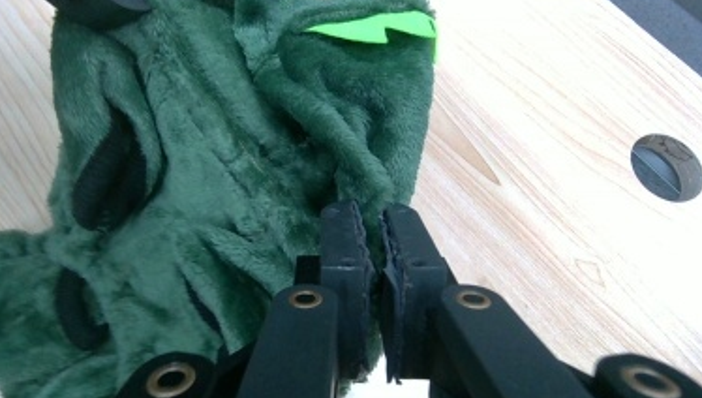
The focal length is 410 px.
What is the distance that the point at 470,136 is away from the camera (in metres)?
0.27

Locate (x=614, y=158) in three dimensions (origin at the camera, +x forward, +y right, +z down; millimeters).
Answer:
(279, 175, -27)

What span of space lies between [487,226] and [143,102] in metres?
0.20

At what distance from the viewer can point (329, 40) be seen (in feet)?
0.37

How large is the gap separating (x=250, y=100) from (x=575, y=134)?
242 millimetres

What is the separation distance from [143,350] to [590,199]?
0.26 metres

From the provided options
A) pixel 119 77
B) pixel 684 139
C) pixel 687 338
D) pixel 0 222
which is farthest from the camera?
pixel 684 139

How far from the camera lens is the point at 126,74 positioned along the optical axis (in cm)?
12.1

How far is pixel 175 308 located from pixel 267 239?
4.4 centimetres

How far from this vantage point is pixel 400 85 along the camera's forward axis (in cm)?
11.2

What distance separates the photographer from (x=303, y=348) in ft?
0.19

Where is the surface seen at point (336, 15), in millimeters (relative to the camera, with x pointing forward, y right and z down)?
(111, -4, -49)

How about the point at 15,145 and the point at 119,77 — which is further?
the point at 15,145

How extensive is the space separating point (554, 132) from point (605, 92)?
57 mm

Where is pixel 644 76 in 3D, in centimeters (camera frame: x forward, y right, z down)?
(31.0, 21.5, -9.0)

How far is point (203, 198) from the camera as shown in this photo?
0.421ft

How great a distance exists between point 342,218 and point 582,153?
0.790 feet

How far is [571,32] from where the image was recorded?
31.5 centimetres

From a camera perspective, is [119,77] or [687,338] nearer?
[119,77]

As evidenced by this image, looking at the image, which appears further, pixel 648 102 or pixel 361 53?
pixel 648 102

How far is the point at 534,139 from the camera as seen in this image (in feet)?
0.90

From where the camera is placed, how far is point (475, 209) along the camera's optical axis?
0.825 ft

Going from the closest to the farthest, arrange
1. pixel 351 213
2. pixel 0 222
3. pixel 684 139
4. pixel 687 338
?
pixel 351 213
pixel 0 222
pixel 687 338
pixel 684 139
